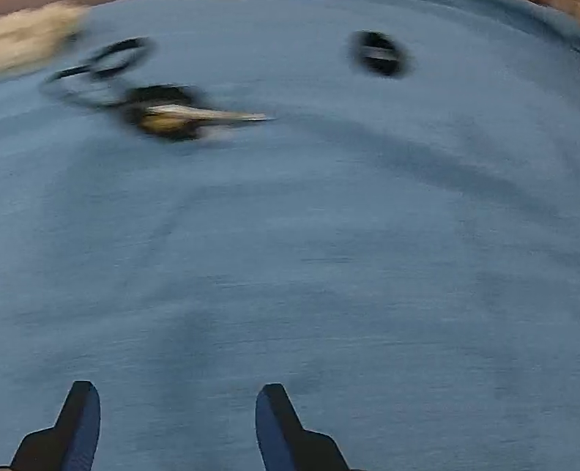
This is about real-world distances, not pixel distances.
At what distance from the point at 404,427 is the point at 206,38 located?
0.34 metres

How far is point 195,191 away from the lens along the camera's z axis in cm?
24.5

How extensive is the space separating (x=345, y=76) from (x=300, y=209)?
0.15 metres

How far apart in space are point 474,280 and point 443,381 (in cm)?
6.0

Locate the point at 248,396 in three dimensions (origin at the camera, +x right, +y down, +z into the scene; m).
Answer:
(-0.015, 0.065, 0.175)

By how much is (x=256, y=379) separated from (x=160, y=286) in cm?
6.4

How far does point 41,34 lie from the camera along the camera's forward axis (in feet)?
1.07

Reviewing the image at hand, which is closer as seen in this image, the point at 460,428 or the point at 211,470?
the point at 211,470

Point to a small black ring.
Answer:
[378,54]

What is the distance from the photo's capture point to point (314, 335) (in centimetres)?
19.6

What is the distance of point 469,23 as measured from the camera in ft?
1.47

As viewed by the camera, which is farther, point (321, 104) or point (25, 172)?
point (321, 104)

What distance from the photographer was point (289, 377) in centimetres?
18.3

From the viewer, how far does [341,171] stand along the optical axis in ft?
0.87

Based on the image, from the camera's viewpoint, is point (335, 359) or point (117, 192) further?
point (117, 192)

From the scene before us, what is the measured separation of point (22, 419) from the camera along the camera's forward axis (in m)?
0.15

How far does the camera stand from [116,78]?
1.027ft

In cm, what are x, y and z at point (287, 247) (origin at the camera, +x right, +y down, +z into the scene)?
(-0.1, 0.6, 22.7)
